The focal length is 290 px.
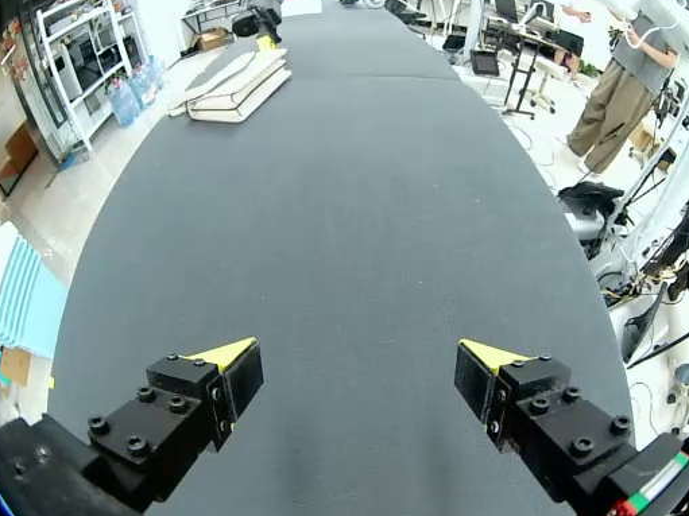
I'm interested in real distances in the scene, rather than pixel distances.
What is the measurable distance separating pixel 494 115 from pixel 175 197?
1.824 feet

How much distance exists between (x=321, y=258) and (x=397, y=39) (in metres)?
0.868

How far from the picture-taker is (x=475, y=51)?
147.3cm

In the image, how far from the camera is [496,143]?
15.03 inches

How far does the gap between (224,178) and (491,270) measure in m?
0.348

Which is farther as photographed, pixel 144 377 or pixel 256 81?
pixel 256 81

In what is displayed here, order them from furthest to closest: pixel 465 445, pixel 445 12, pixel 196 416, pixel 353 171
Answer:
pixel 445 12 > pixel 353 171 > pixel 465 445 > pixel 196 416

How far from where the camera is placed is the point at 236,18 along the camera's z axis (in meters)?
0.452

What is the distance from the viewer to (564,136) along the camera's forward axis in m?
1.719

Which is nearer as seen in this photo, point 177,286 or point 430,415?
point 430,415

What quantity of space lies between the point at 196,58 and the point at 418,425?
5.136m

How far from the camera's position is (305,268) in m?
0.275

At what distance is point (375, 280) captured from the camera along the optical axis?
26.4 cm

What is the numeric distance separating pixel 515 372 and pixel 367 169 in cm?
31.8

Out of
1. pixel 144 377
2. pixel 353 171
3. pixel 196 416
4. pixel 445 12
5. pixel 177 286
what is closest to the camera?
pixel 196 416

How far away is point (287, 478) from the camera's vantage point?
0.171 meters

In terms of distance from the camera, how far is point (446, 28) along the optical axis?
3.061 m

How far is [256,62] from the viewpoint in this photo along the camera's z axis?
0.460 meters

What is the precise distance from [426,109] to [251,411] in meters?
0.501

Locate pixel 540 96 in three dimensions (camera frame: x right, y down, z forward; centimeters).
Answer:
(186.1, -153.9, 192.7)

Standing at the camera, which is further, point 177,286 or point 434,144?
point 434,144

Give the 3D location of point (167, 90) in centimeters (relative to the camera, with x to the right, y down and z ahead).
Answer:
(-220.0, -200.8, 255.6)

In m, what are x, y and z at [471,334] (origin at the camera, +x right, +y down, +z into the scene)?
(0.111, 0.069, 0.229)
